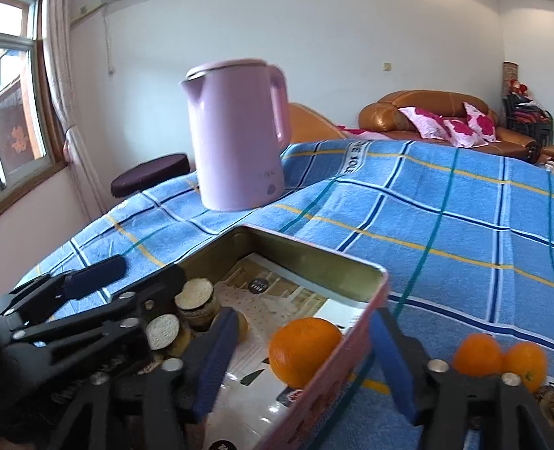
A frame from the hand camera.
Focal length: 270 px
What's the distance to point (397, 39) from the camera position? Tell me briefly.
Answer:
The distance from the camera to point (397, 39) is 203.9 cm.
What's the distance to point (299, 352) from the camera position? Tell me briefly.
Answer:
The distance from the camera to point (299, 352) is 13.0 cm.
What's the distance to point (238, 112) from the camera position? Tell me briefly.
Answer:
The distance from the camera to point (238, 112) is 32.6 cm.
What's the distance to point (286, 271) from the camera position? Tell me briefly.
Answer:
The distance from the camera to point (286, 271) is 23.9 cm.
